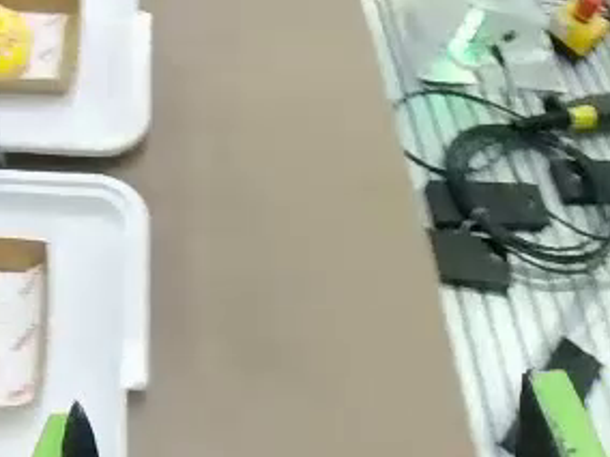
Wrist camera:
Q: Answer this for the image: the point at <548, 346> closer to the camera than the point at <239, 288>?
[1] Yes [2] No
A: 2
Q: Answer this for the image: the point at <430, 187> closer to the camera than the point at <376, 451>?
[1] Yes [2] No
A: 2
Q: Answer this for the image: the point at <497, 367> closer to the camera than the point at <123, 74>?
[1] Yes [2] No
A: 2
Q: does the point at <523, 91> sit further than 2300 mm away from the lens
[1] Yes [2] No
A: 2
